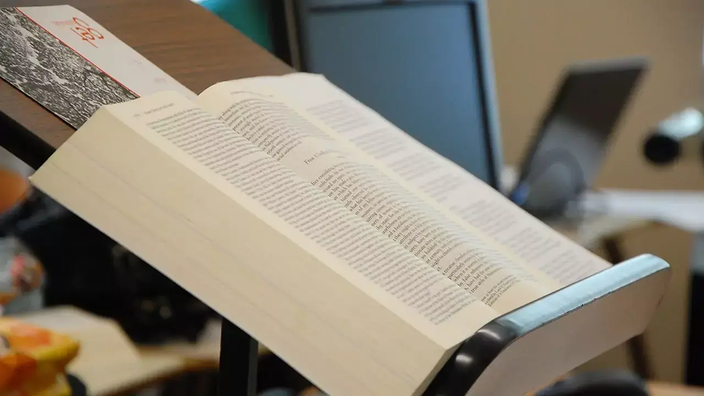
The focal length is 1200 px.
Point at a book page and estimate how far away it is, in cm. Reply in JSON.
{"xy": [303, 209], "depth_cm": 65.3}
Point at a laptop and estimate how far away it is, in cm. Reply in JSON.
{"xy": [575, 135], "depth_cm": 122.8}
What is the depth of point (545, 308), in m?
0.639
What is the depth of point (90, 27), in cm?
71.0
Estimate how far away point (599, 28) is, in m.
1.709
